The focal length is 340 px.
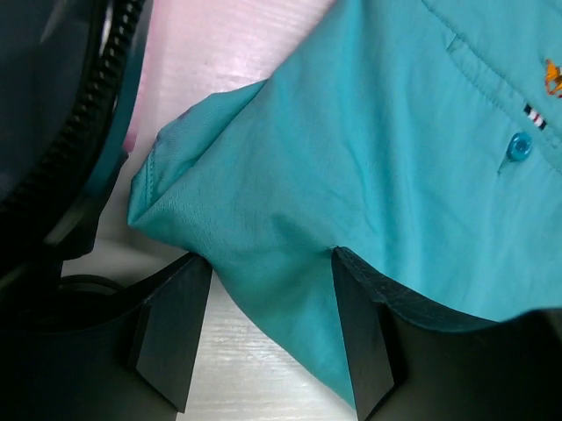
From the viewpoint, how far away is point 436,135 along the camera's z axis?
0.578 ft

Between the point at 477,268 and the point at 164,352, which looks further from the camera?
the point at 477,268

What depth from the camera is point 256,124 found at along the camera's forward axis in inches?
5.97

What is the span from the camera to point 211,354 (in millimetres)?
179

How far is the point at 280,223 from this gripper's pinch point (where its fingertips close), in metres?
0.01

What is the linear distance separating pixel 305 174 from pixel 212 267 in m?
0.06

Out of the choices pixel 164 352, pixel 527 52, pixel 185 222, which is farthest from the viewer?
pixel 527 52

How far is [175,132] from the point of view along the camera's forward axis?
0.478ft

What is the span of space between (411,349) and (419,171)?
0.14 m

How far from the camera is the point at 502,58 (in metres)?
0.18

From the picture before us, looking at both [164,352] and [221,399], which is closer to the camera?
[164,352]

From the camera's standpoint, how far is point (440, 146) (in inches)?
6.97

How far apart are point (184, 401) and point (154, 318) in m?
0.04

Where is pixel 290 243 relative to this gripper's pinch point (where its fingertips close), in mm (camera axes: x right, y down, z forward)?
(9, -4, 6)

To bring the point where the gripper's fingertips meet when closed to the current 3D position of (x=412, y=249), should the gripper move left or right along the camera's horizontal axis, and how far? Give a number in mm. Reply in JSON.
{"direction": "right", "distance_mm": 71}

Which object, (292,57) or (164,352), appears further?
(292,57)

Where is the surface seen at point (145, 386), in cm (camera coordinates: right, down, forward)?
(-3.3, 4.1, 8.2)

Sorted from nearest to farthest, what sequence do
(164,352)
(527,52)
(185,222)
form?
(164,352) → (185,222) → (527,52)

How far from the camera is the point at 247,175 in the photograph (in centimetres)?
15.0

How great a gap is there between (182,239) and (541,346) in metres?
0.13

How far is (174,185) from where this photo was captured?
13.8 centimetres

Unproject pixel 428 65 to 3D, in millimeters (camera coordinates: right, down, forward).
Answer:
(74, -76, 173)

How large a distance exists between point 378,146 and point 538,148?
0.10 meters

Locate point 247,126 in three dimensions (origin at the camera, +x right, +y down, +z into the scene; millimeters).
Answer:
(-16, -39, 151)

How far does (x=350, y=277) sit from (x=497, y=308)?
0.14m

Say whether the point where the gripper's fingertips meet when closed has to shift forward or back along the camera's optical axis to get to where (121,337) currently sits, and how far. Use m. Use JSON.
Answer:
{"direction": "back", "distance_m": 0.079}

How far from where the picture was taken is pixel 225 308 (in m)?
0.18
